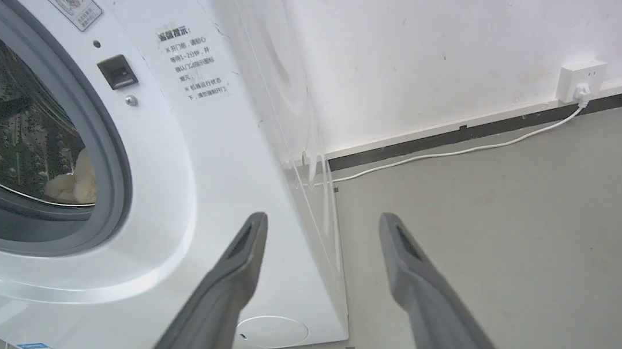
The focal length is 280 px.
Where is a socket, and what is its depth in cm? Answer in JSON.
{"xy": [582, 72], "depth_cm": 66.7}
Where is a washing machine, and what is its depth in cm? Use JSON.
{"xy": [133, 125], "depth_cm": 24.3}
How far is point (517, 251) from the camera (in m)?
0.53
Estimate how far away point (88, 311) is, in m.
0.40
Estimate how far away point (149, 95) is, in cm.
22.5
